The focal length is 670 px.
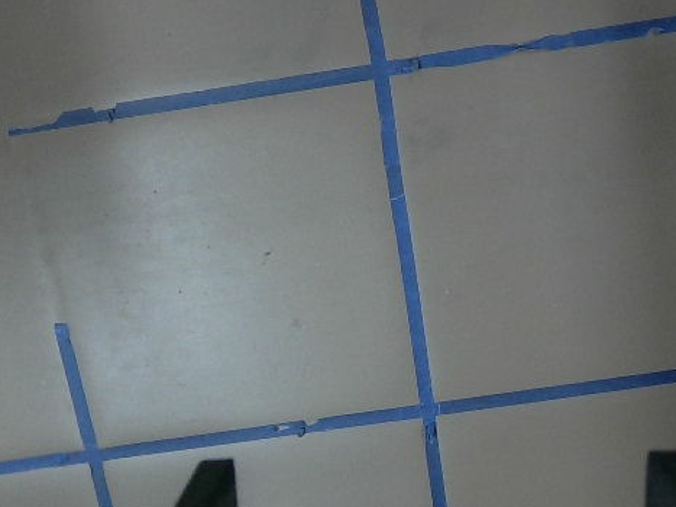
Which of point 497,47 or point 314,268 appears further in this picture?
point 314,268

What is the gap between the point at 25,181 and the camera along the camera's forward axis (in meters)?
0.472

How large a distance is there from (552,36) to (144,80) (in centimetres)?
26.8

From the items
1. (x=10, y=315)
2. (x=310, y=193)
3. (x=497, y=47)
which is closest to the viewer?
(x=497, y=47)

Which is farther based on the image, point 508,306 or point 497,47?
point 508,306

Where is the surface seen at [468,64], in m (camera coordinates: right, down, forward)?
(0.085, -0.123, 0.431)

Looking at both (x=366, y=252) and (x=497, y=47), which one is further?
(x=366, y=252)

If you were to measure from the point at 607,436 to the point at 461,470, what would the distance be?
10.9 centimetres

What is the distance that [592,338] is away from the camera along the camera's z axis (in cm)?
46.6

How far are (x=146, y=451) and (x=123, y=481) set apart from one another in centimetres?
3.1

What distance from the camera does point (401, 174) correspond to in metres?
0.451

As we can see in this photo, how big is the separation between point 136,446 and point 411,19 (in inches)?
14.18

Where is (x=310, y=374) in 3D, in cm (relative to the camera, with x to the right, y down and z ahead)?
(-1.9, 8.6, 48.7)

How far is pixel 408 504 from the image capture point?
19.88 inches

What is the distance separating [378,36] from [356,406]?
0.258 m

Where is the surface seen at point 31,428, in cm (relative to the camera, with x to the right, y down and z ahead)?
(-22.3, 12.7, 51.3)

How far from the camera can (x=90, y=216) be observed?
0.474 m

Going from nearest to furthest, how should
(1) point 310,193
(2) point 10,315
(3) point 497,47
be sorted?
(3) point 497,47
(1) point 310,193
(2) point 10,315

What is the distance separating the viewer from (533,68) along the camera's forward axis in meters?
0.428

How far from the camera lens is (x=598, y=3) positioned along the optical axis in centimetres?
41.6

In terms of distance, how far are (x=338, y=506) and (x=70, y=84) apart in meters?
0.352

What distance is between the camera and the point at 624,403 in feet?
1.559

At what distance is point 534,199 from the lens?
44.7cm
